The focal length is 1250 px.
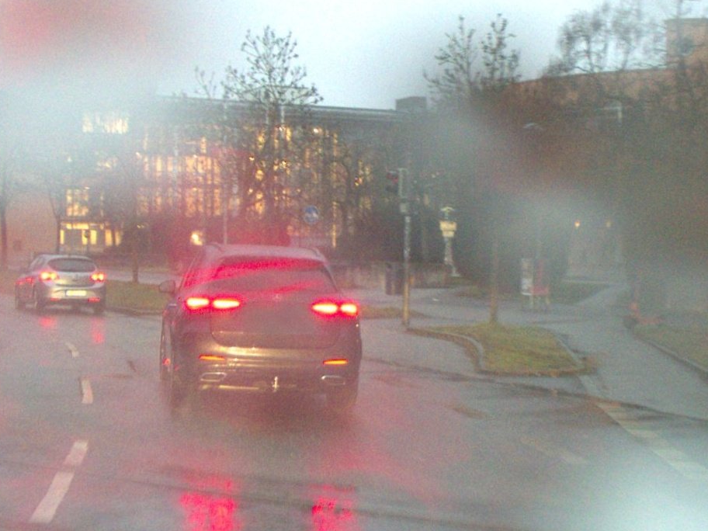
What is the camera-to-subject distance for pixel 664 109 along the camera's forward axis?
32250mm

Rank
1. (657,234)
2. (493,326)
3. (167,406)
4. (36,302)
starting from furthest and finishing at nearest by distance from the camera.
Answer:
(657,234) > (36,302) > (493,326) > (167,406)

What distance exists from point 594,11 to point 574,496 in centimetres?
3201

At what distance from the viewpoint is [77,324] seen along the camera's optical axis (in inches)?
1260

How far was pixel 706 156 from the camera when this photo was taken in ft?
106

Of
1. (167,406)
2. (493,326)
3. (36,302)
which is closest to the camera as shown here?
(167,406)

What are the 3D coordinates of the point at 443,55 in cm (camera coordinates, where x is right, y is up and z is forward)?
(183, 408, 2549)

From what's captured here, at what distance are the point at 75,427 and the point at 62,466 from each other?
79.8 inches

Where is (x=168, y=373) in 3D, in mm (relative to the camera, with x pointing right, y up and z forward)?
(-1665, -919, 11260)

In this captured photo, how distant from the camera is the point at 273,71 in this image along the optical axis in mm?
37546

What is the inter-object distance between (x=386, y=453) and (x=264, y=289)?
1819mm

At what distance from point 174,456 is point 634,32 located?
31875 millimetres

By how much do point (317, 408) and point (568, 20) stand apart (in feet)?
94.1

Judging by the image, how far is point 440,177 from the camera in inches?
1881

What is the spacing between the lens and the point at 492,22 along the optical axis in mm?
25573

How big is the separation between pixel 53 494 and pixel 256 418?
3.80 m

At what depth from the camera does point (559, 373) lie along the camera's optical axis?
1711 centimetres

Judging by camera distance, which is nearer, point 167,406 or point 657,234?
point 167,406

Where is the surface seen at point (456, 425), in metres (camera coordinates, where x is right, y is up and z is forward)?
(0.95, -1.40, 11.49)

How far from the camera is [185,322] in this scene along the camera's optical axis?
1136 centimetres

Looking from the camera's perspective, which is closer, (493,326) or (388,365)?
(388,365)

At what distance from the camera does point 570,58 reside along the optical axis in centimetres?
3828
